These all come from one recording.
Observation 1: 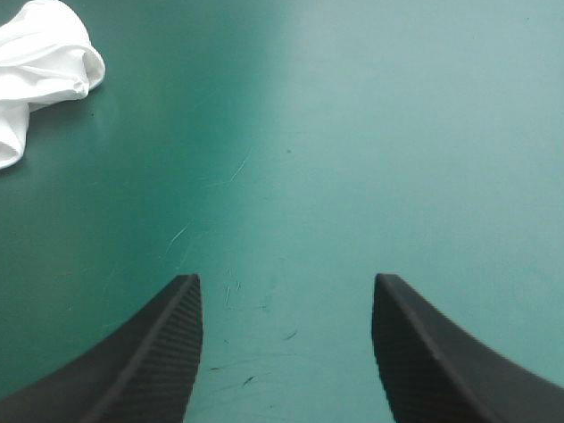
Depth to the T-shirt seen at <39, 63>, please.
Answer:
37.1 cm.
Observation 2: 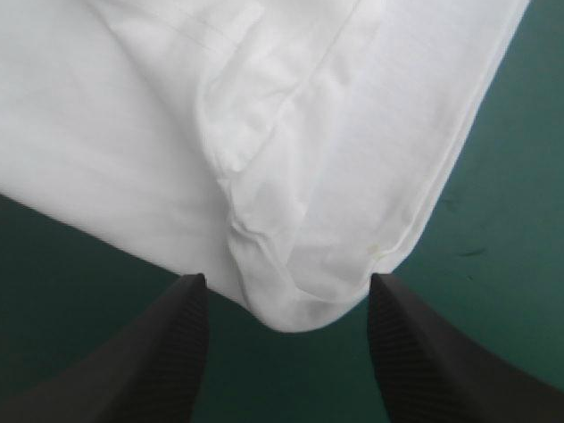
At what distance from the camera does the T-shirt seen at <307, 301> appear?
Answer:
16.3 cm.
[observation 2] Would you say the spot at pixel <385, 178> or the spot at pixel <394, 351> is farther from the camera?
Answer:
The spot at pixel <385, 178>.
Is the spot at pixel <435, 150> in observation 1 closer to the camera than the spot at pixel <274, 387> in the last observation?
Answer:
No.
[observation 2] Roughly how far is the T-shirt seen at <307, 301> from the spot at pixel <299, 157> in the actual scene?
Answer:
5.3 cm.
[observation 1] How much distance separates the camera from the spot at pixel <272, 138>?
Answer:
36.5 cm.
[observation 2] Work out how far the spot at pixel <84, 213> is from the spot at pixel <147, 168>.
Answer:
3.0 cm.
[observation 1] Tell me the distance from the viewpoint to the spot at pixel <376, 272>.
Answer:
28.0 cm.
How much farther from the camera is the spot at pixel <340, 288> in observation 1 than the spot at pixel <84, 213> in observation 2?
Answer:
10.4 cm.
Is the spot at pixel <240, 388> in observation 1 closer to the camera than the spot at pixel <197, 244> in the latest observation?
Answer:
No.
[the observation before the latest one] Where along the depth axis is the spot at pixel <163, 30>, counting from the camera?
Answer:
49.0 cm.
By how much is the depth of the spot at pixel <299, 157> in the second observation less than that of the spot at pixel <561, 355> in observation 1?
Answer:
8.7 cm.
